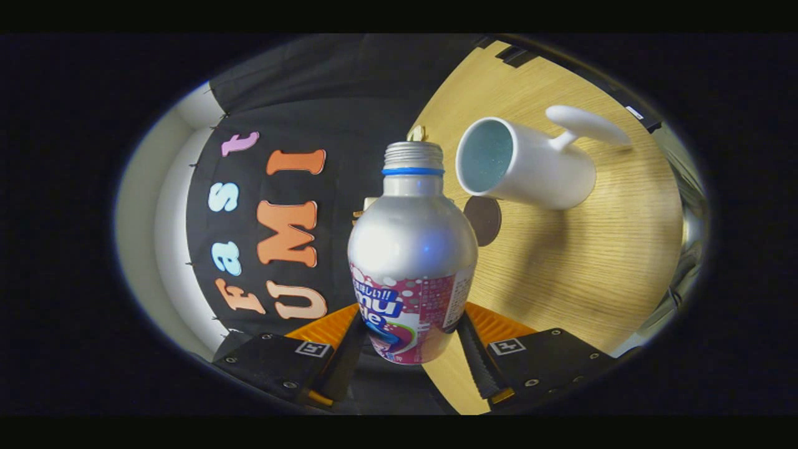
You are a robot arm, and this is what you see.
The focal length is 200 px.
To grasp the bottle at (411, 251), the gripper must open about 63 mm.
